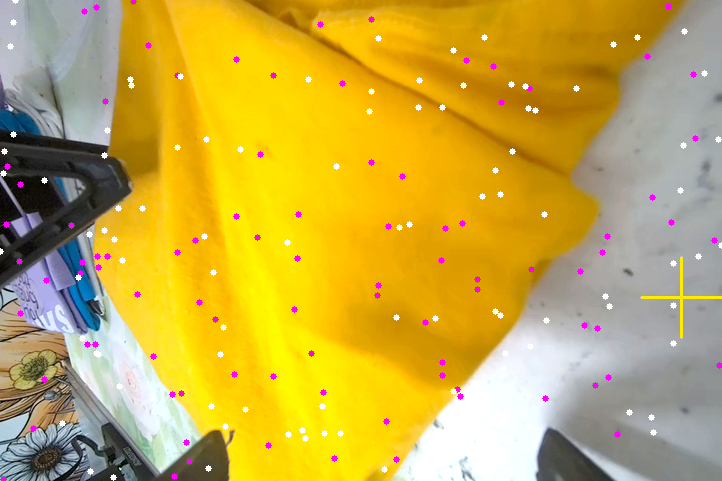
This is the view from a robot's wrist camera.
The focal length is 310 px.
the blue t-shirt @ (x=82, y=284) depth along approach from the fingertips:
23.4 cm
